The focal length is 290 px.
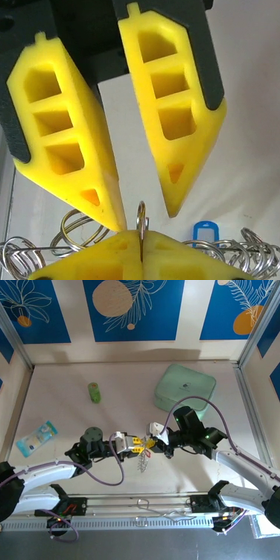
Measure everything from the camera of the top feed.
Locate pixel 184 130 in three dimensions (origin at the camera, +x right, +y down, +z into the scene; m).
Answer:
(0.015, -0.003, 0.098)

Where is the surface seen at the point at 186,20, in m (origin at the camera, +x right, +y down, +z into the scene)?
(0.014, -0.036, 0.089)

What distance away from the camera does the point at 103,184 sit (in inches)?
3.60

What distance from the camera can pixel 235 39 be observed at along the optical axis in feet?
1.31

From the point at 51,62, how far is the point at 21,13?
0.83 inches

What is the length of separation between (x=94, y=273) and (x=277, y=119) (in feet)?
1.03

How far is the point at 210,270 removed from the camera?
68mm

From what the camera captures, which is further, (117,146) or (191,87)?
(117,146)

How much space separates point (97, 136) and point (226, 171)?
225 millimetres

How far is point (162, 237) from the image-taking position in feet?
0.28

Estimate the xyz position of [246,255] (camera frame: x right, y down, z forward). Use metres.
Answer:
(0.084, 0.091, 0.229)

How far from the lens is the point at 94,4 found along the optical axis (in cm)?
10.6

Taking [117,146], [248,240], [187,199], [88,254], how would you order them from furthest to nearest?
[117,146] > [187,199] > [248,240] > [88,254]

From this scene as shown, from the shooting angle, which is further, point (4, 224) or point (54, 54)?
point (4, 224)

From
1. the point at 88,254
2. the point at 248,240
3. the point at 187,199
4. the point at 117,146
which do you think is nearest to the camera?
the point at 88,254

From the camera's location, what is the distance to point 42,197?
0.29 m

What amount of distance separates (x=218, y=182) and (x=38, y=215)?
18.0cm

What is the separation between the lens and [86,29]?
0.12 metres

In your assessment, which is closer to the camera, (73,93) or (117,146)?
(73,93)

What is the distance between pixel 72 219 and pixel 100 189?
20.0 cm

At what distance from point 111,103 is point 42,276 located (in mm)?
294

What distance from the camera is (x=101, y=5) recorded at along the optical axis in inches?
4.21

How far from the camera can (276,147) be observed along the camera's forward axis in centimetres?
31.2
